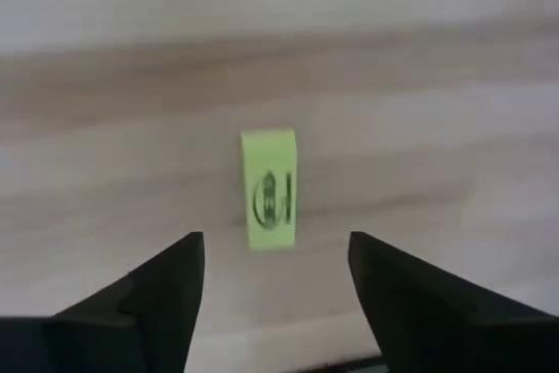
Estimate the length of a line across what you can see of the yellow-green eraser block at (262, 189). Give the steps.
Real size: about 2.0 cm
Edge pixels: (245, 191), (296, 188)
Apparent size = sqrt((296 - 245)^2 + (191 - 188)^2) = 51 px
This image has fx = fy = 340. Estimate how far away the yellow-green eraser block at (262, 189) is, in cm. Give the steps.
Depth = focal length * real size / apparent size = 340 * 2.0 / 51 = 13.3 cm
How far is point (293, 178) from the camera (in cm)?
13.1
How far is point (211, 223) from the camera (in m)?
0.140
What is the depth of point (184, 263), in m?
0.083
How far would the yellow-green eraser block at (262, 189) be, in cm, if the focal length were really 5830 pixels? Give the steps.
Depth = focal length * real size / apparent size = 5830 * 2.0 / 51 = 228.6 cm
